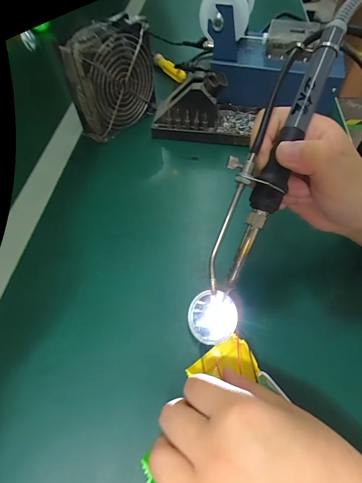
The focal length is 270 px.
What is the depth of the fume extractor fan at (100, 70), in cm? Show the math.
Edge pixels: (97, 21), (129, 126)
Physical size ≈ 15.6 cm
Apparent size = √((129 − 97)² + (126 − 21)²) = 110 px
Distance = focal length × physical size / apparent size = 270 × 15.6 / 110 = 38.3 cm
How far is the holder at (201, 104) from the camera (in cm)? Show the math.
Edge pixels: (156, 112), (257, 112)
Physical size ≈ 14.6 cm
Apparent size = 257 − 156 = 101 px
Distance = focal length × physical size / apparent size = 270 × 14.6 / 101 = 39.0 cm
